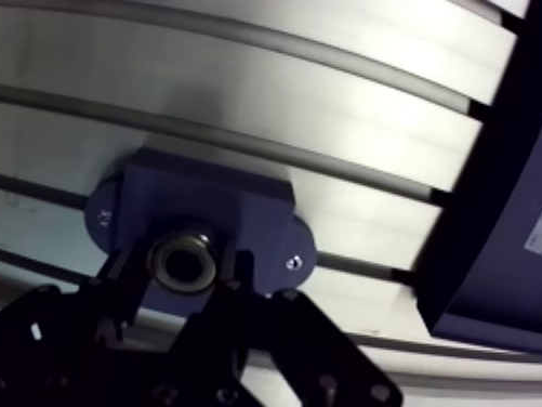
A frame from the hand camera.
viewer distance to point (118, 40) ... 168 millimetres.
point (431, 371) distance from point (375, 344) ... 55 millimetres.
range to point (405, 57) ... 175 millimetres.
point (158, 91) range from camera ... 179 millimetres.
